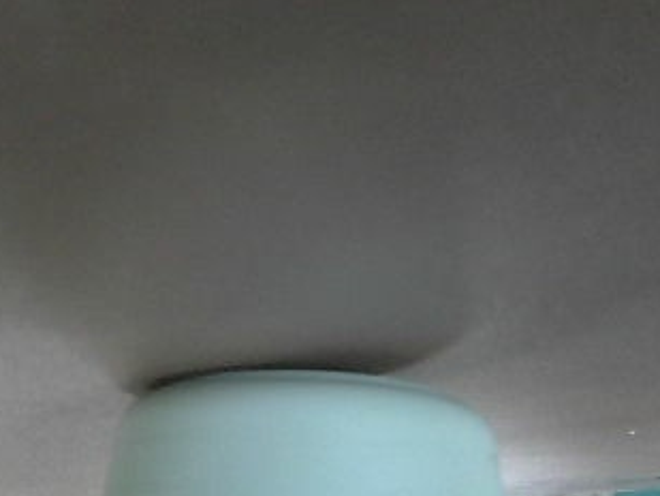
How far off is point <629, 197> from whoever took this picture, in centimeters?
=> Its depth is about 8.3 cm.
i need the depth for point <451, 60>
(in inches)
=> 2.2 in from the camera.
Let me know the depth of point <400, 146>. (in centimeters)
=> I'd say 6.7 cm.
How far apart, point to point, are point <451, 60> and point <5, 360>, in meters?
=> It comes to 0.081 m.
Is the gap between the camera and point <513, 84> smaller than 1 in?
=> Nope.
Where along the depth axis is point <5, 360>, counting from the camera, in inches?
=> About 4.7 in from the camera.
